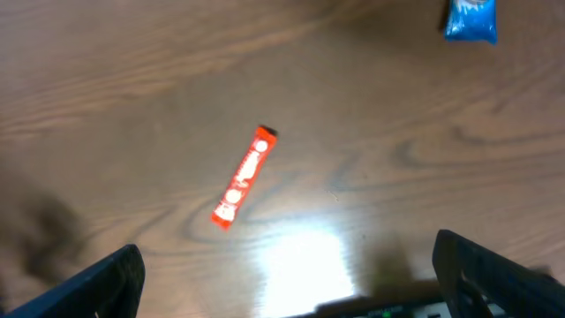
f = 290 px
Compute the depth of the spot at pixel (106,44) in camera coordinates. Round it.
Answer:
The picture puts the spot at pixel (106,44) at a depth of 45 centimetres.
Which lies at a shorter distance from the camera: the spot at pixel (115,206) or the spot at pixel (320,85)?
Answer:
Between the spot at pixel (115,206) and the spot at pixel (320,85), the lens is nearest to the spot at pixel (320,85).
Checking: how far is the spot at pixel (206,59) from my camera right now? Round it.
Answer:
The range from the camera to the spot at pixel (206,59) is 43 centimetres.
What's the distance from my viewpoint to the spot at pixel (179,62)? Round it.
Answer:
The spot at pixel (179,62) has a depth from the camera of 43 centimetres.
The spot at pixel (559,94) — depth? Round it.
Answer:
The spot at pixel (559,94) has a depth from the camera of 35 centimetres.
